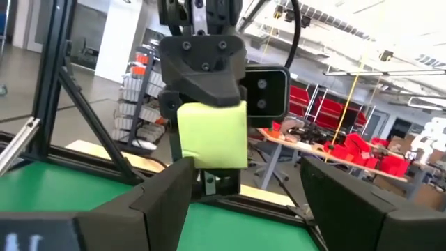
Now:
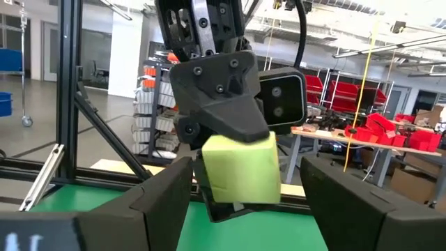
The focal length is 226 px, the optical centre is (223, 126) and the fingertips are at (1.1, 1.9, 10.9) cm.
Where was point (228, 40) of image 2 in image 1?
[221, 30]
